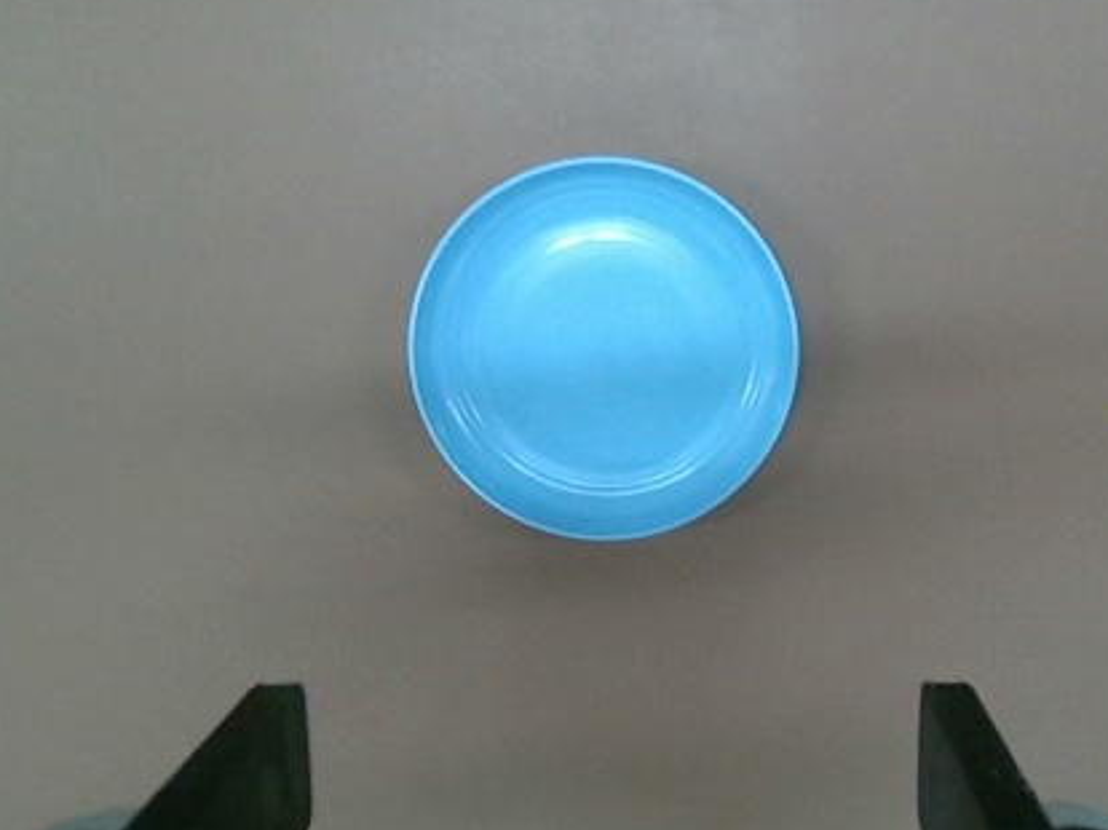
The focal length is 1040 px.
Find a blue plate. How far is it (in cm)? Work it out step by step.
Pixel: (606, 327)
Opposite edges: (410, 349), (796, 349)
Apparent size = 796 - 410 = 386 px
Real size ≈ 19.7 cm
Distance from the camera = focal length · real size / apparent size = 1040 · 19.7 / 386 = 53.1 cm
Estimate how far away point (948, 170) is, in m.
0.54
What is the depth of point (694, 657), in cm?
57.5
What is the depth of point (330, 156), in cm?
53.4
